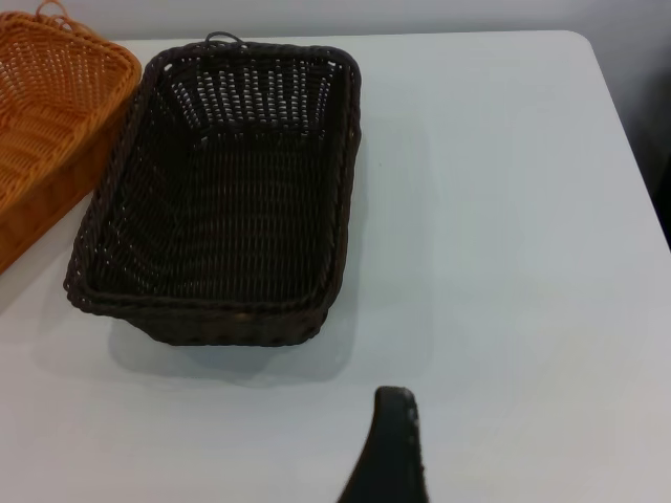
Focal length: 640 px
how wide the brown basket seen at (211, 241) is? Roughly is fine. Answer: approximately 20 cm
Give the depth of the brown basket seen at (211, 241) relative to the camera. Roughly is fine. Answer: approximately 59 cm
